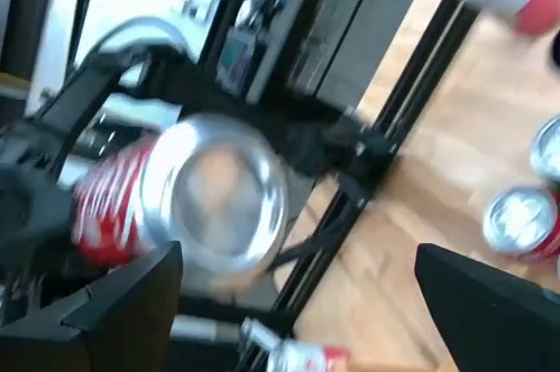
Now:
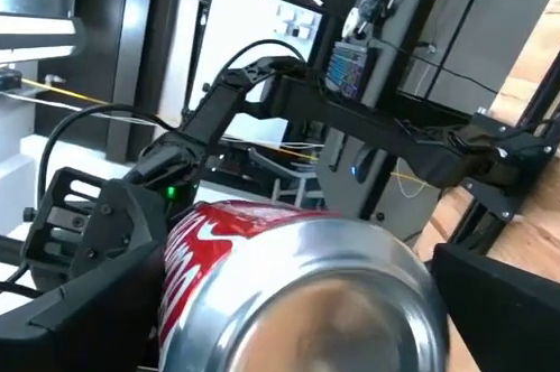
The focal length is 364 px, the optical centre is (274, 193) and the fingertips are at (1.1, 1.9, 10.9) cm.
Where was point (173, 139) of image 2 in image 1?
[26, 130]
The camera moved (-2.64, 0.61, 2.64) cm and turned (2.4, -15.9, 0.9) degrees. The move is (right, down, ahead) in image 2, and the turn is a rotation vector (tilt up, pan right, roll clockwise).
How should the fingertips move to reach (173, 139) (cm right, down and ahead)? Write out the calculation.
In image 1: (26, 130)
Lens distortion: small, but the shift is too small to rely on once the turn is undone
Depth ≈ 34.4 cm
Right of the camera = (x − centre x) × depth / focal length = (173 − 274) × 34.4 / 364 = -9.5 cm
Down from the camera = (y − centre y) × depth / focal length = (139 − 193) × 34.4 / 364 = -5.1 cm
From the fingertips = (right, down, depth) − fingertips = (-9.5, -5.1, 34.4) − (1.1, 1.9, 10.9) = (-10.6, -7.0, 23.5) cm
If I closed now, would that point be between the fingertips? no
